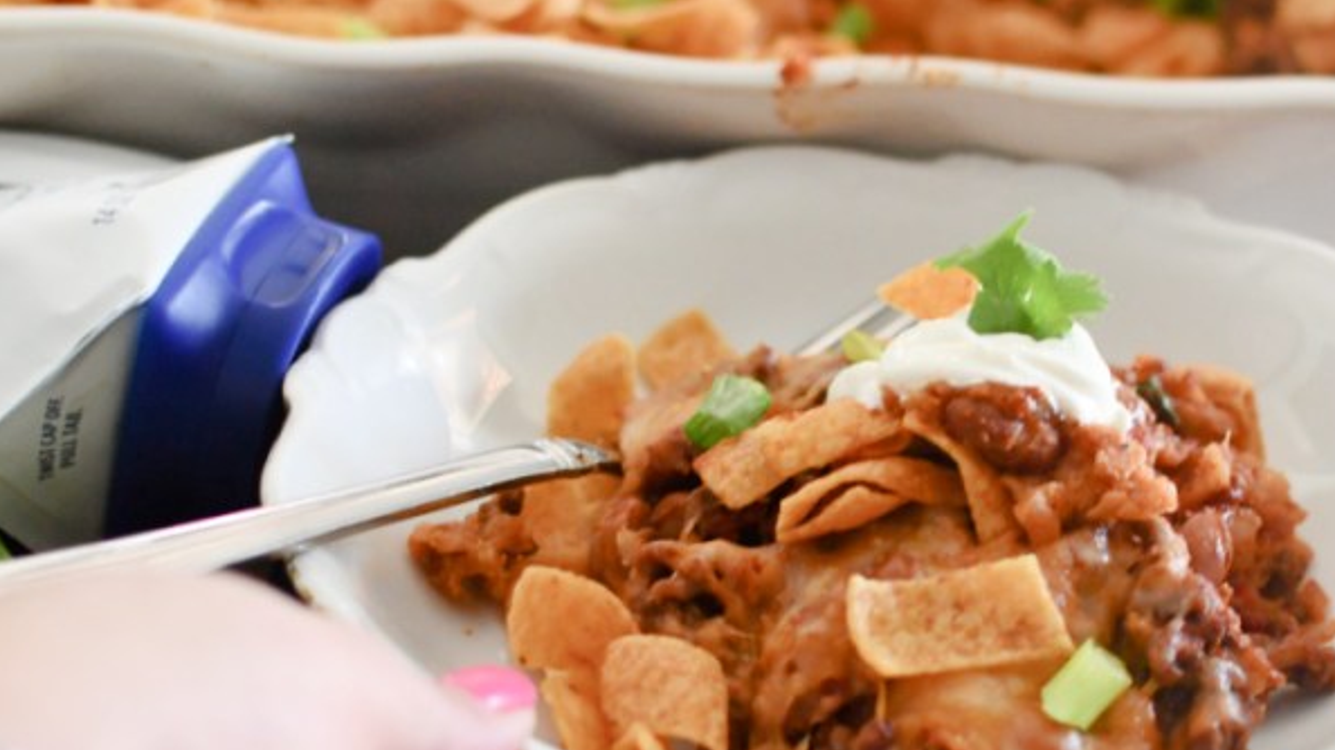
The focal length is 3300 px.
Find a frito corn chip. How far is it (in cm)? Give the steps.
Position in the image: (956, 618)
Opposite edges: (848, 625), (1059, 614)
Apparent size = sqrt((1059 - 848)^2 + (625 - 614)^2) = 211 px
Real size: about 2.7 cm
Depth = focal length * real size / apparent size = 3300 * 2.7 / 211 = 42.2 cm
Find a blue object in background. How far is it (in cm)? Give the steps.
Position in the image: (225, 349)
Opposite edges: (142, 528), (300, 165)
Apparent size = sqrt((300 - 142)^2 + (528 - 165)^2) = 396 px
Real size: about 5.7 cm
Depth = focal length * real size / apparent size = 3300 * 5.7 / 396 = 47.5 cm
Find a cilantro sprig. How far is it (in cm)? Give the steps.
Position in the image: (1023, 286)
Opposite edges: (938, 259), (1095, 313)
Apparent size = sqrt((1095 - 938)^2 + (313 - 259)^2) = 166 px
Real size: about 2.3 cm
Depth = focal length * real size / apparent size = 3300 * 2.3 / 166 = 45.7 cm
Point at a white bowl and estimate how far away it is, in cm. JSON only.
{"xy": [805, 268], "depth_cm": 54.1}
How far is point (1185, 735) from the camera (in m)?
0.42
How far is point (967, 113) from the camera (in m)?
0.53
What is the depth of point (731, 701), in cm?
43.7
